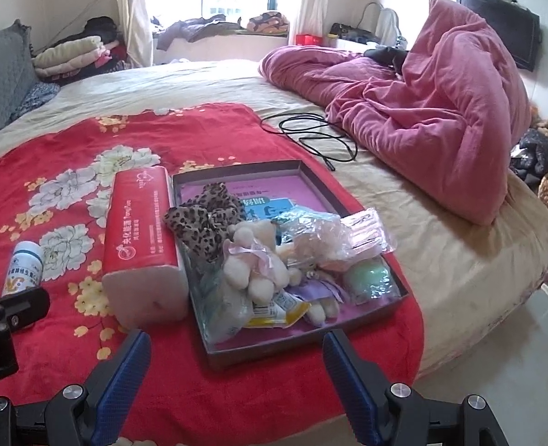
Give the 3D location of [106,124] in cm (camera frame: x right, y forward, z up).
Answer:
(-43.5, 62.9, 28.0)

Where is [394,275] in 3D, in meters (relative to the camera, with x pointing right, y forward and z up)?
(0.142, 0.304, -0.057)

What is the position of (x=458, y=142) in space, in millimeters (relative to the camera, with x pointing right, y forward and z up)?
(349, 434, 161)

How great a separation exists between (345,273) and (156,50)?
9.718 feet

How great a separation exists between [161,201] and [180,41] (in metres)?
2.91

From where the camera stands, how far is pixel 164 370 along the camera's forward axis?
0.714 ft

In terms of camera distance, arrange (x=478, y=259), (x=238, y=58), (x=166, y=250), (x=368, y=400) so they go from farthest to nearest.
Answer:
(x=238, y=58) > (x=478, y=259) > (x=166, y=250) > (x=368, y=400)

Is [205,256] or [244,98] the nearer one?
[205,256]

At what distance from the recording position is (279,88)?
1.09 metres

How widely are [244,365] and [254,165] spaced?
12.92 inches

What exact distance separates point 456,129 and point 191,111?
65.7 cm

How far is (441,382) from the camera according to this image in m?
0.71

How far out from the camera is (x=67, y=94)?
112.5 cm

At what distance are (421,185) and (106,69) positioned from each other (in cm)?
201.8

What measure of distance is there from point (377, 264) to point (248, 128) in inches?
20.23

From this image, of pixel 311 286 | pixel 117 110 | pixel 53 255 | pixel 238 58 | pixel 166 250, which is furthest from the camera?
pixel 238 58

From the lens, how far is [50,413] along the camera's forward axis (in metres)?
0.05

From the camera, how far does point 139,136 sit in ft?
1.99

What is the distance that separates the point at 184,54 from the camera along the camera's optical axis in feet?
8.13

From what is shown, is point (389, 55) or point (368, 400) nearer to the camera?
point (368, 400)

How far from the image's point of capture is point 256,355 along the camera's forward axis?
235 mm

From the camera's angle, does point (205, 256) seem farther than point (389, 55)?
No

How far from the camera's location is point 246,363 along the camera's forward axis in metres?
0.24
